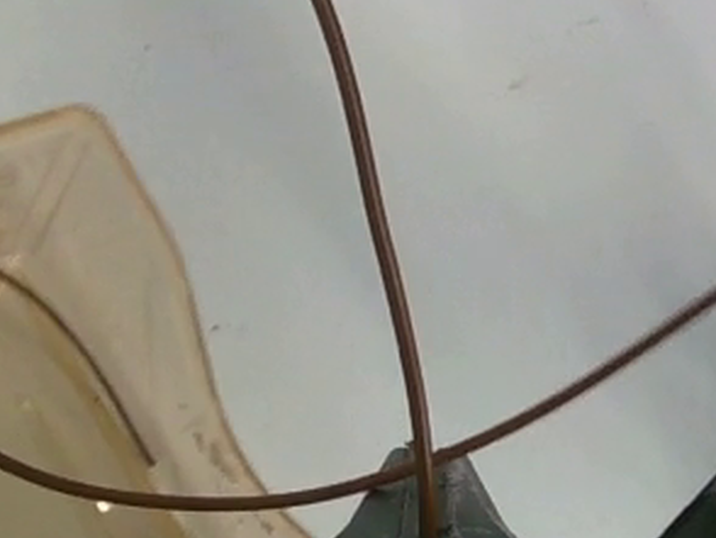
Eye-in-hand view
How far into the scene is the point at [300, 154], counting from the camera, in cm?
30.4
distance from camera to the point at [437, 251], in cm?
31.7
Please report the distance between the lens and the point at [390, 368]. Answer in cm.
29.0
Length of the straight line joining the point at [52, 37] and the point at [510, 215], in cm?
15.8
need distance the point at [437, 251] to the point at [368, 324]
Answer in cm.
4.1
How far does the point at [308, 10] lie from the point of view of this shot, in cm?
33.0
